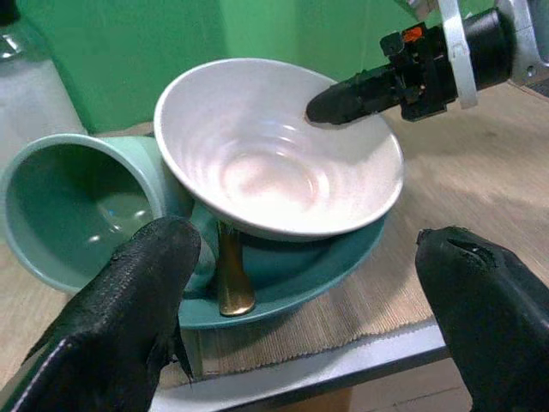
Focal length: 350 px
what depth is pixel 275,343 at
0.208m
what depth is pixel 145,63 at
0.378m
what depth is pixel 153,52 at
0.373m
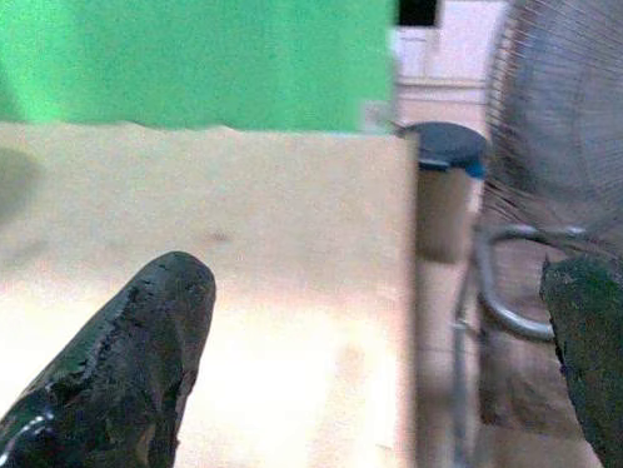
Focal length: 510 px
what depth is pixel 294,429 at
0.206m
what depth is pixel 581,195 at
0.549m
what depth is pixel 370,407 at
0.215m
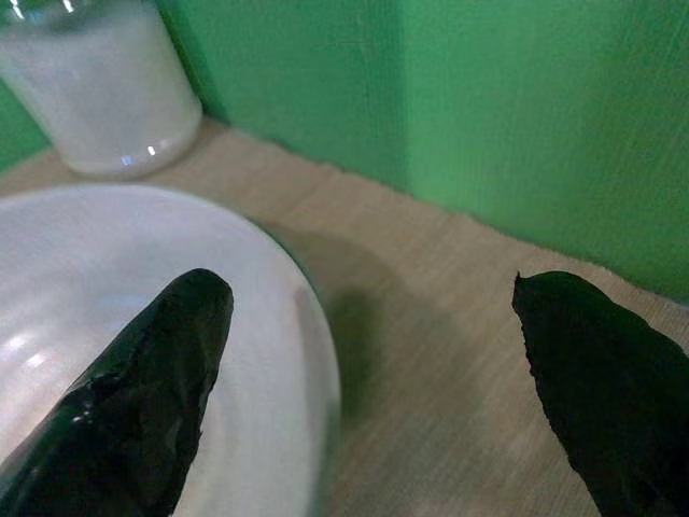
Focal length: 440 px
what depth is pixel 495,190 at
0.203m
what depth is pixel 516,266 at
0.212m
what depth is pixel 321,85 at
0.233m
